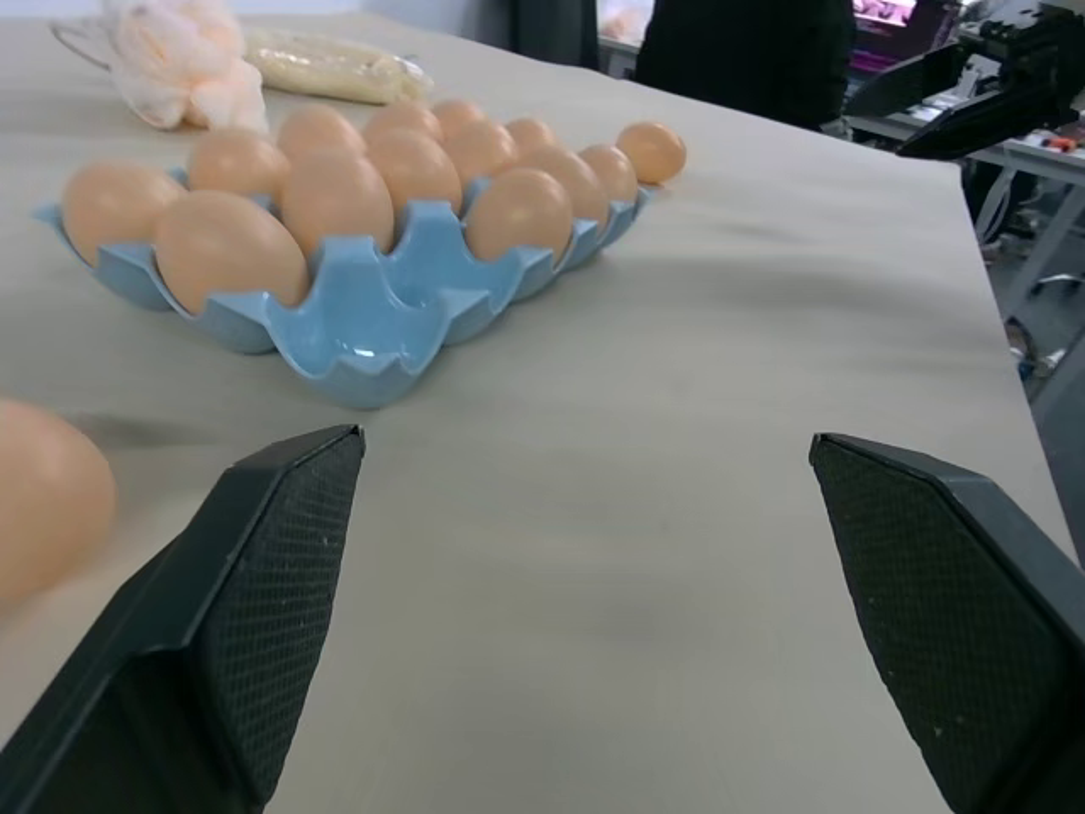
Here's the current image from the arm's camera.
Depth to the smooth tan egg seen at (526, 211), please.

25.1 centimeters

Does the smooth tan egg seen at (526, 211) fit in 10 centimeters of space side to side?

yes

